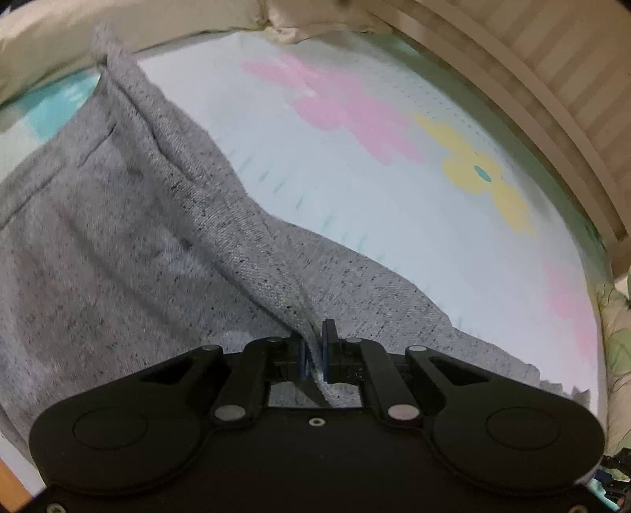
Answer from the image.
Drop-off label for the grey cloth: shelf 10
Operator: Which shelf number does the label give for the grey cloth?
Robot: The label says the grey cloth goes on shelf 10.
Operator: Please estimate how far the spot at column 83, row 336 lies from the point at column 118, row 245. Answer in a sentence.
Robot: Between the spot at column 83, row 336 and the point at column 118, row 245, the distance is 6.3 cm.
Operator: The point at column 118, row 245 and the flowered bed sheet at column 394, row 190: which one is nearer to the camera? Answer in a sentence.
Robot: Measured from the camera, the closer of the point at column 118, row 245 and the flowered bed sheet at column 394, row 190 is the point at column 118, row 245.
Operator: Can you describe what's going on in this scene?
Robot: A black gripper is at the edge of a speckled grey cloth, with a raised fold of the fabric running to its jaws. The cloth lies on a white sheet printed with pink and yellow flowers. A beige slatted panel curves along the upper right.
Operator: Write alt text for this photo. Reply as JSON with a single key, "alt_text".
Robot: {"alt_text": "A black two-jawed gripper at a piece of speckled grey fabric lying on a white sheet with pink and yellow flowers."}
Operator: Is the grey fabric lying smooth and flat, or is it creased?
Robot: The grey fabric is creased, with a raised fold running down to the gripper.
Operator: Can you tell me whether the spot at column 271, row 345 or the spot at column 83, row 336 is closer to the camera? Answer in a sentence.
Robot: Of the spot at column 271, row 345 and the spot at column 83, row 336, the lower depth value goes to the spot at column 271, row 345.
